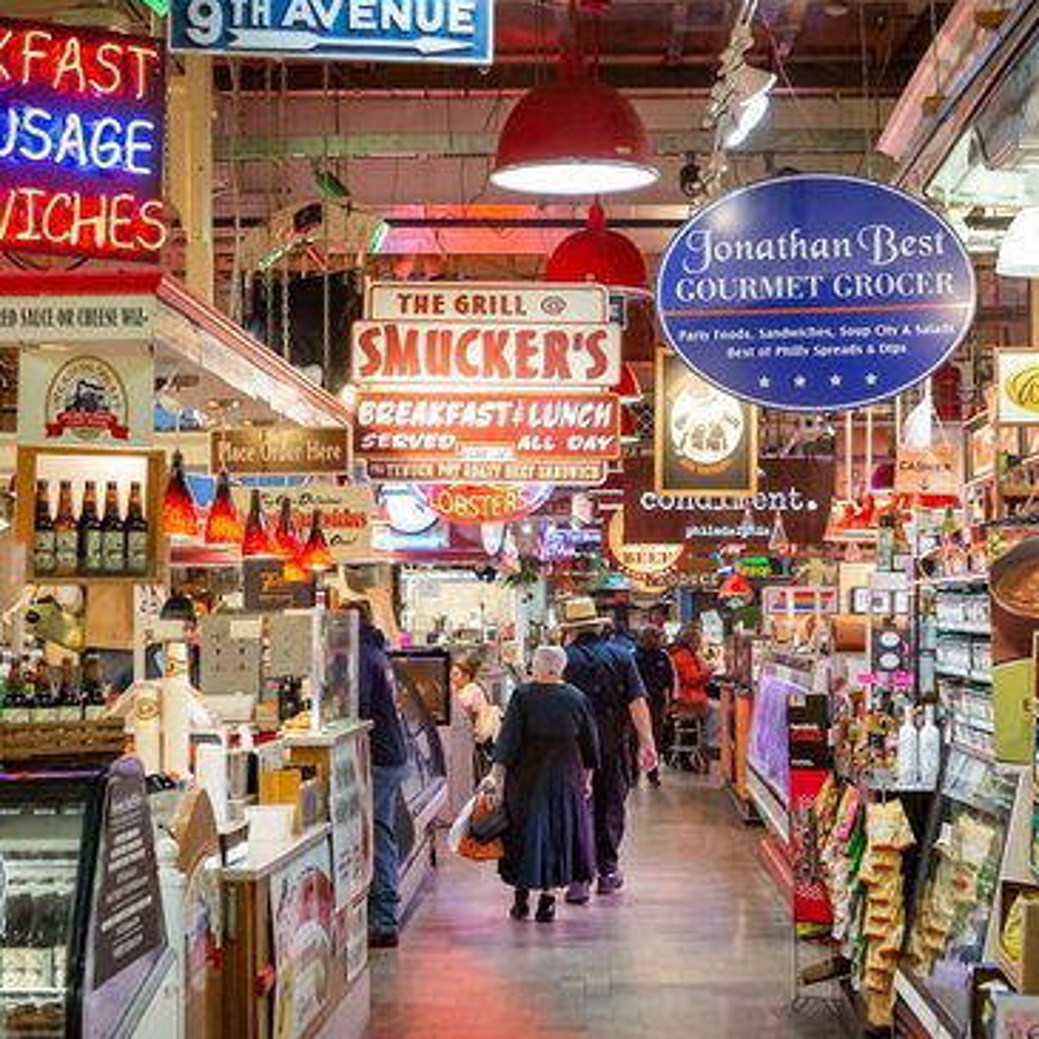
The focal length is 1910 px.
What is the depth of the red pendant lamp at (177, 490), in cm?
828.9
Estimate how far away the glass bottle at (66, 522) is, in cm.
646.5
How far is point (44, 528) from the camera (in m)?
6.438
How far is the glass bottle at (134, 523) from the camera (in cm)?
654.3
